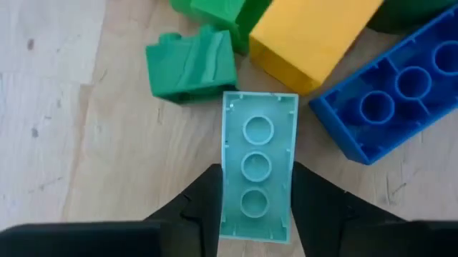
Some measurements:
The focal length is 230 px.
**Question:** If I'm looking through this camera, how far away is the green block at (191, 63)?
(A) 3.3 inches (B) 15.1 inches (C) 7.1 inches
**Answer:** A

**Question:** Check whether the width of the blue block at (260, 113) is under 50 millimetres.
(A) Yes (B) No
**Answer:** A

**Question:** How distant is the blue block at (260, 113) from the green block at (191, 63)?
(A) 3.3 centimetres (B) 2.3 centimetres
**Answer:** A

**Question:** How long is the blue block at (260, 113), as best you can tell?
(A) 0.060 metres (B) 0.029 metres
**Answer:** A

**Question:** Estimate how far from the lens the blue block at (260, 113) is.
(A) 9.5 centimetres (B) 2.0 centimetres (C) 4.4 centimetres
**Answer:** A

